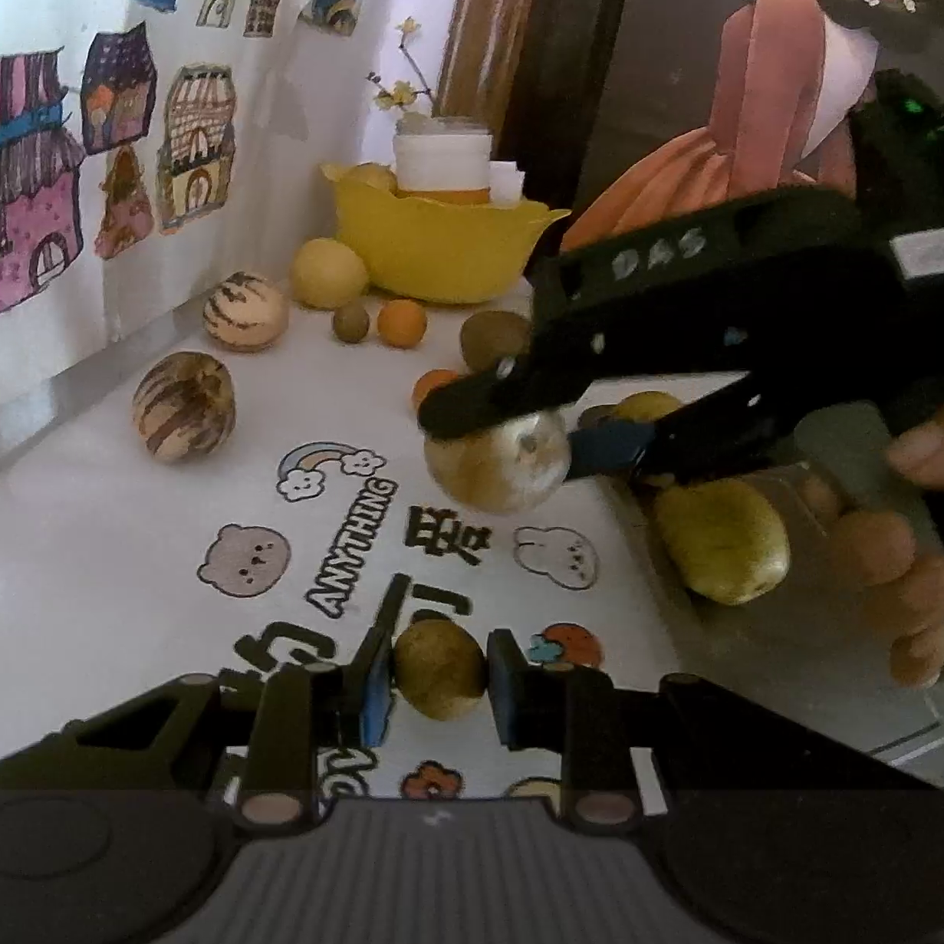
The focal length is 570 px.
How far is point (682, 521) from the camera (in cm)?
23.2
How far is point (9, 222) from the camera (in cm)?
15.9
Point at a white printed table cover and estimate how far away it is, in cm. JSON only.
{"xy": [49, 588], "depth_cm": 17.1}
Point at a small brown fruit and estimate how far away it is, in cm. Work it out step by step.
Pixel: (439, 667)
Endpoints: (397, 638), (480, 698)
Size in the image = sqrt((480 - 397)^2 + (698 - 638)^2) = 102 px
Actual size: about 2.4 cm
Distance = focal length * actual size / size in the image = 570 * 2.4 / 102 = 13.4 cm
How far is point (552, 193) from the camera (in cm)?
70.0
